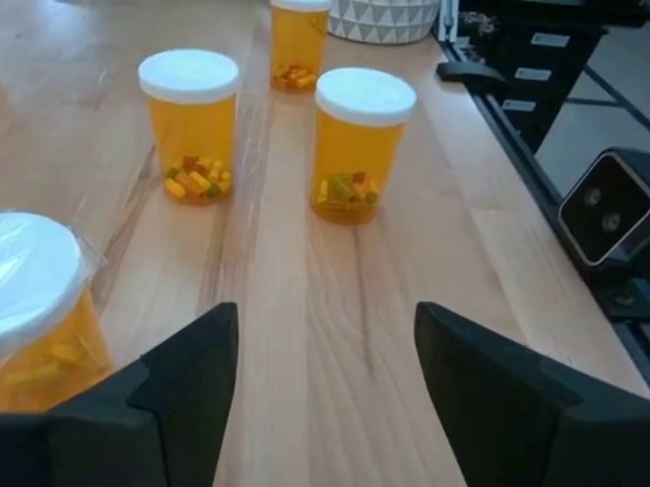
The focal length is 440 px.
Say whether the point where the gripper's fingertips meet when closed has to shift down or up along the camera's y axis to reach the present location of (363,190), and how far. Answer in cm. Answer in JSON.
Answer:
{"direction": "up", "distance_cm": 4.6}

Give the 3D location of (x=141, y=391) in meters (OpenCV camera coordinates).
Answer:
(-0.027, 0.022, 0.061)

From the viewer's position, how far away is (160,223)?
21.3 cm

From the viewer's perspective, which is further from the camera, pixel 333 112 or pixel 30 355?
pixel 333 112

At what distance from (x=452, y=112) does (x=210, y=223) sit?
0.217 meters

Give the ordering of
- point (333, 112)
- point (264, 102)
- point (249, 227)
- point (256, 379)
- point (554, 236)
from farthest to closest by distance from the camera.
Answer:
point (264, 102), point (554, 236), point (249, 227), point (333, 112), point (256, 379)

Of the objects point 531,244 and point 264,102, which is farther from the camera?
point 264,102

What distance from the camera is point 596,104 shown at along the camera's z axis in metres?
2.422

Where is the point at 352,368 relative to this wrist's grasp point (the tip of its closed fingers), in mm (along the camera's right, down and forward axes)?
(9, 28, 59)

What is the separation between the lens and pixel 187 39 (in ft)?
1.263

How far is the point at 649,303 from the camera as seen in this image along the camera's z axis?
21.1 cm

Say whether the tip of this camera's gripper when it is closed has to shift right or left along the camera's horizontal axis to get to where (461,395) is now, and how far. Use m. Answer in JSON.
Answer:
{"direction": "right", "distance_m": 0.025}

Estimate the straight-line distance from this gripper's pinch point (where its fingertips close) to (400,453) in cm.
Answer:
6.7

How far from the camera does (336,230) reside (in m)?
0.226

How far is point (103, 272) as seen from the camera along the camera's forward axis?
18.5cm

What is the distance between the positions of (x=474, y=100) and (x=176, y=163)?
25.3 cm

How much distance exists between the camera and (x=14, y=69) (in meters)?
0.310

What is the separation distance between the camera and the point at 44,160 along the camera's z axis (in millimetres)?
236

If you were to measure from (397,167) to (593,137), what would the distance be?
7.478 feet

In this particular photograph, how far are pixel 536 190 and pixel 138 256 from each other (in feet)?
0.760

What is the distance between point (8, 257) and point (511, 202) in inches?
9.75

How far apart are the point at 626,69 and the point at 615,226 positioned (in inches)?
131.41

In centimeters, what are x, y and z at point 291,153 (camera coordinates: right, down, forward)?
(-2.1, -5.6, 27.2)

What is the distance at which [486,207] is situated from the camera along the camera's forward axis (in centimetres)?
25.7

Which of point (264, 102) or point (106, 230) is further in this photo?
point (264, 102)

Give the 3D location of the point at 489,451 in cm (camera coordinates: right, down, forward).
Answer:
(2.8, 3.6, 7.7)

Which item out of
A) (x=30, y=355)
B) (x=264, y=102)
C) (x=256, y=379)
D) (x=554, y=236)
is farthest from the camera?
(x=264, y=102)
